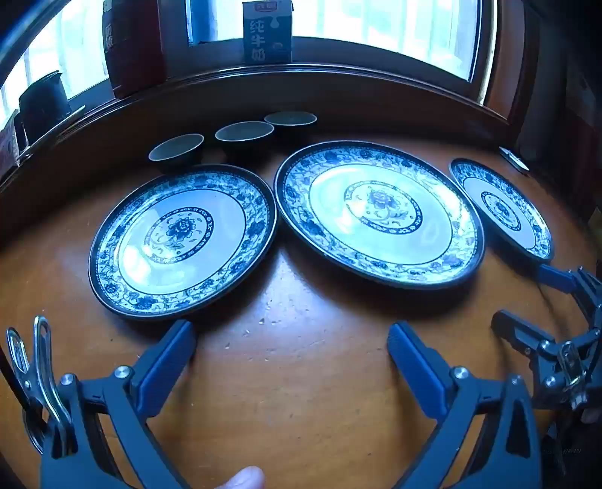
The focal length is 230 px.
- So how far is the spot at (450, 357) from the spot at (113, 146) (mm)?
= 381
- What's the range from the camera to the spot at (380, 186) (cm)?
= 19
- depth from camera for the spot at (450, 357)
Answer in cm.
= 10
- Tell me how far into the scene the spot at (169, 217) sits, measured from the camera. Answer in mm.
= 158
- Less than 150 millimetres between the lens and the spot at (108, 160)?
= nope
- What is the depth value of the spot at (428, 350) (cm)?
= 8
